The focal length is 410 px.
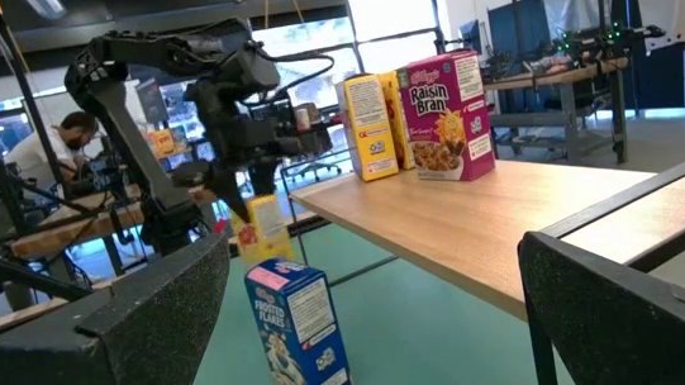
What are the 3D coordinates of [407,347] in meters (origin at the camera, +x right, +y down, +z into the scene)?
(0.062, 0.148, 0.404)

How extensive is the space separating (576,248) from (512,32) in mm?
3443

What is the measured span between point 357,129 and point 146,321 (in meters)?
0.453

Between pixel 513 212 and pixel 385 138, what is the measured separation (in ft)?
0.761

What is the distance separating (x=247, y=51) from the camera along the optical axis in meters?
0.537

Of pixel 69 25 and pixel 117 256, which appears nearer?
pixel 117 256

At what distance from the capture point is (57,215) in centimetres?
90.1

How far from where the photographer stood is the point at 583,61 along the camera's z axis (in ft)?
9.506

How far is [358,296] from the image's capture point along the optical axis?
523mm

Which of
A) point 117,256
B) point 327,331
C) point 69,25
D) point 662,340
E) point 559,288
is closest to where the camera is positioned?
point 662,340

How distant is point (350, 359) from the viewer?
409mm

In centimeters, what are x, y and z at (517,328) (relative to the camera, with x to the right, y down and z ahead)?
(16.4, 12.7, 38.8)

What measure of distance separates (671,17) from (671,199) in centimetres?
331.1

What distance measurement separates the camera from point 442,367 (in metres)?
0.364

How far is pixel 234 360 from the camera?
460mm

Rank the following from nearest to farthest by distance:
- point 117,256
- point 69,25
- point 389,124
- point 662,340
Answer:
point 662,340 < point 389,124 < point 117,256 < point 69,25

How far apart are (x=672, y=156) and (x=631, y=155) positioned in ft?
0.808

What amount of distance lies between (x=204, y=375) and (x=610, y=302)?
452mm

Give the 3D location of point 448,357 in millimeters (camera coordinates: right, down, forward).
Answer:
(95, 147, 374)

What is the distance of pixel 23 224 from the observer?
86.0cm

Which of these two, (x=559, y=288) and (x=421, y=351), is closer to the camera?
(x=559, y=288)

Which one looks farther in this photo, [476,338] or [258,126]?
[258,126]

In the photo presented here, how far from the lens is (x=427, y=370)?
367mm
